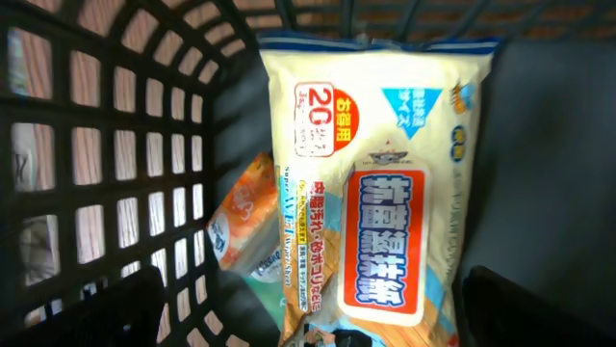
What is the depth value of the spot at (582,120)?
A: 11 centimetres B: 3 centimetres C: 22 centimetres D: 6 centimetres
C
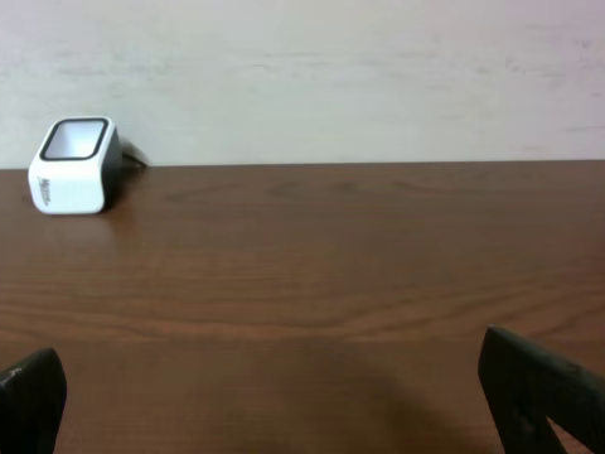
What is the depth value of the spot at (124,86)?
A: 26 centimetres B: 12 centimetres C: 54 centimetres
C
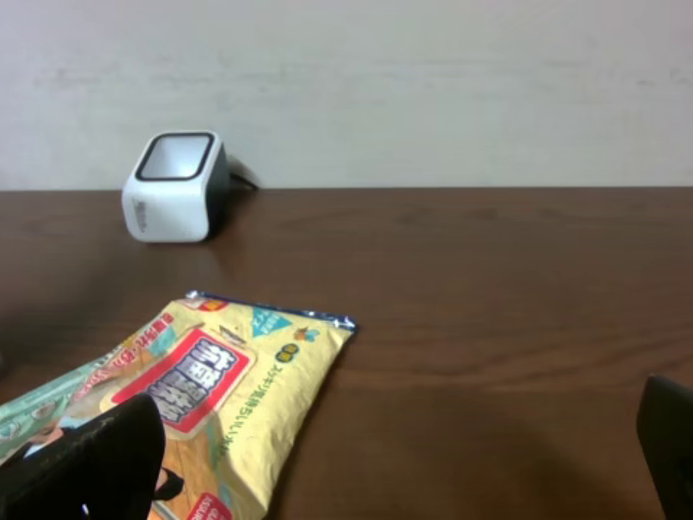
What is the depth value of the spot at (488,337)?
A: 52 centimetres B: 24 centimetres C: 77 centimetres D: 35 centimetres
D
